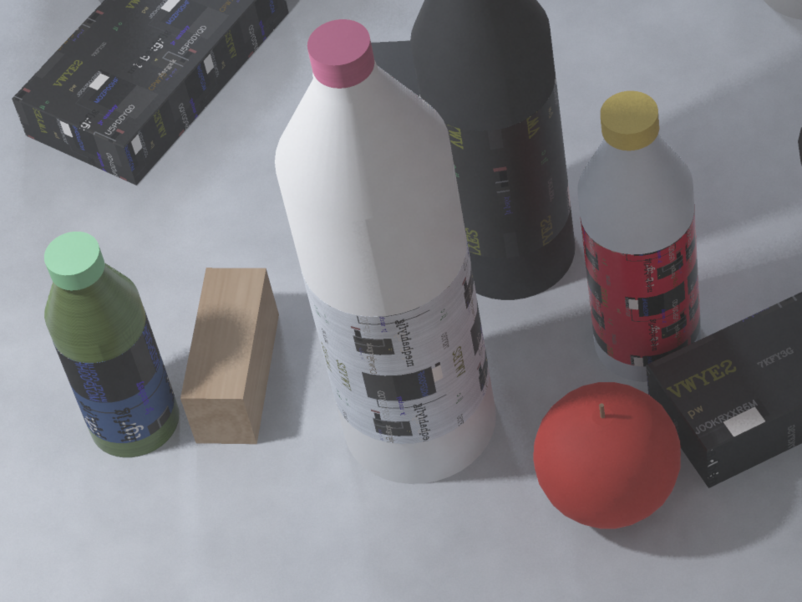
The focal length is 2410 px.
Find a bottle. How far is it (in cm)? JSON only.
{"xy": [638, 240], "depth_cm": 127.6}
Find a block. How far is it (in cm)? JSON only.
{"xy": [230, 356], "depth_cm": 136.9}
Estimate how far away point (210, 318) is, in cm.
138.8
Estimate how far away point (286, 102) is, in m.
1.547
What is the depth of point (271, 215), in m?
1.490
